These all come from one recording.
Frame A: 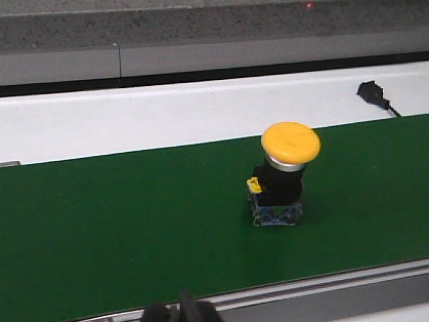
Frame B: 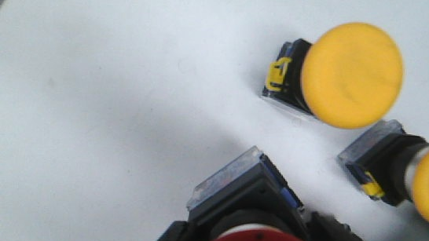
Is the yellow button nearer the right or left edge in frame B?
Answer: right
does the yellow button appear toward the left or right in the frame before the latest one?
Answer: right
